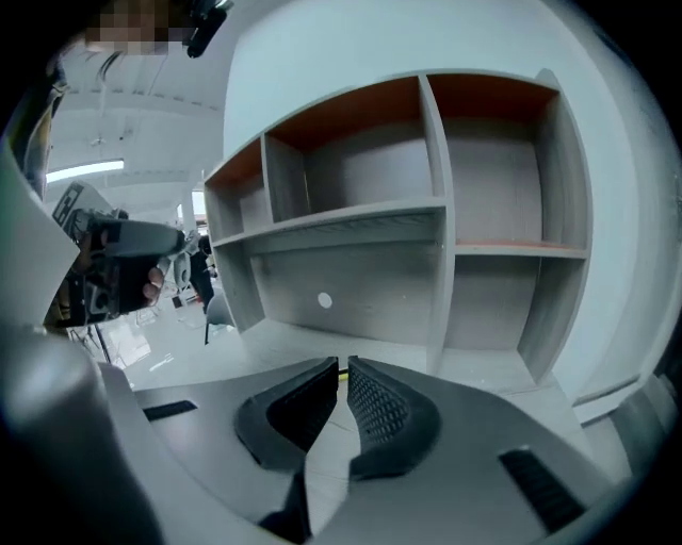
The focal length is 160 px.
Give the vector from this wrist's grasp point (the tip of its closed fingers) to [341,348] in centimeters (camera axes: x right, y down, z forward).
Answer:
(0.8, 14.9, 31.7)

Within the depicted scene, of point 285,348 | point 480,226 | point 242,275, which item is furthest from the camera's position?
point 242,275

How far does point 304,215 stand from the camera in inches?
15.33

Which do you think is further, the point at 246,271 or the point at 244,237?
the point at 246,271

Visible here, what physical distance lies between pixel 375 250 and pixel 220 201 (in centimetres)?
53.2

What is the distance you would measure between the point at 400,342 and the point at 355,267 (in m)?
0.242

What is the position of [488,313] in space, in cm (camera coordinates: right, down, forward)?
(34.0, 8.7, 28.9)

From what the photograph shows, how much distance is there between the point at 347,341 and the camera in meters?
0.455

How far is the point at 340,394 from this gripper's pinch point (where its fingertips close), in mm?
252

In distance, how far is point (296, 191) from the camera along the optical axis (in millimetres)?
355

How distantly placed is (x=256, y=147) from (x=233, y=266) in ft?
1.279

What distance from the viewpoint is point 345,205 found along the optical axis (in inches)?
14.52

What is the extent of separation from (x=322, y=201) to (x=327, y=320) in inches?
13.98

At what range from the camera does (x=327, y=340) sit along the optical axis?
1.535 ft

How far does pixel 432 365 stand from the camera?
0.828 feet

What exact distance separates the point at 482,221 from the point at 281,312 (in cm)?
66.4

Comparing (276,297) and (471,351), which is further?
(276,297)

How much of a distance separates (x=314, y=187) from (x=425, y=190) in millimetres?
267

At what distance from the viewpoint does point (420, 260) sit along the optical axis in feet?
1.088

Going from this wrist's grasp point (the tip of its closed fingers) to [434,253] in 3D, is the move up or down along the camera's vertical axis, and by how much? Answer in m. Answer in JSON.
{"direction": "up", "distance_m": 0.100}

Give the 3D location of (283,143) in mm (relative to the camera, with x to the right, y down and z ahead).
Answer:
(-133, -309, 298)

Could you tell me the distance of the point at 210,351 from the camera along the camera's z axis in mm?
419

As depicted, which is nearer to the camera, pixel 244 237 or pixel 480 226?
pixel 480 226

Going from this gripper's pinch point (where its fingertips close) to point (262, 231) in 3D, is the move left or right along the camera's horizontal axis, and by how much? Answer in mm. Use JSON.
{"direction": "left", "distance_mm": 162}

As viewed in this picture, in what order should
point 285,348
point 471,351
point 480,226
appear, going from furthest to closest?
point 285,348 → point 471,351 → point 480,226

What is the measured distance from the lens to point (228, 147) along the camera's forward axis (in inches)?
18.35

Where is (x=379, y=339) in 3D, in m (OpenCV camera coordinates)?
(0.111, 0.182, 0.438)
